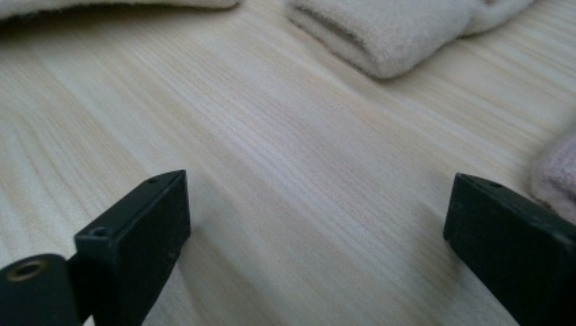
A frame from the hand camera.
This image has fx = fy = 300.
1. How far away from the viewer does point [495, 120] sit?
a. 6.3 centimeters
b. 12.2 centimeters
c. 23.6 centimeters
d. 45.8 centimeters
b
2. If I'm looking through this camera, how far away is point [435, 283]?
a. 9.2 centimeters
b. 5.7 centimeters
a
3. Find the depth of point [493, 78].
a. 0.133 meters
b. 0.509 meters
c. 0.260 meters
a
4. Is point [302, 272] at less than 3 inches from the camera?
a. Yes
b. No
b
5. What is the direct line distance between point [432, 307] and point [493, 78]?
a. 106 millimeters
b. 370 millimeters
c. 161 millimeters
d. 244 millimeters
a
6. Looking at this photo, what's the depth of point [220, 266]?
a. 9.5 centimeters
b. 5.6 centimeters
a
